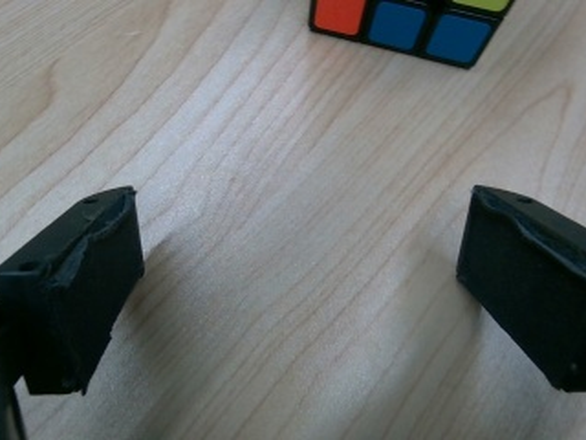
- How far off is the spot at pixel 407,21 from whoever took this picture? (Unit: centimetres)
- 12.1 cm
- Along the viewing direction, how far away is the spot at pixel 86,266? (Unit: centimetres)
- 6.6 cm
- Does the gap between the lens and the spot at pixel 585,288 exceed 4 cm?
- yes
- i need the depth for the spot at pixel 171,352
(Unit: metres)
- 0.091 m
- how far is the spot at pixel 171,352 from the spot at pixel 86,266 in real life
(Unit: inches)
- 1.4 in
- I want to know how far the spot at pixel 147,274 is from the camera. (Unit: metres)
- 0.099 m
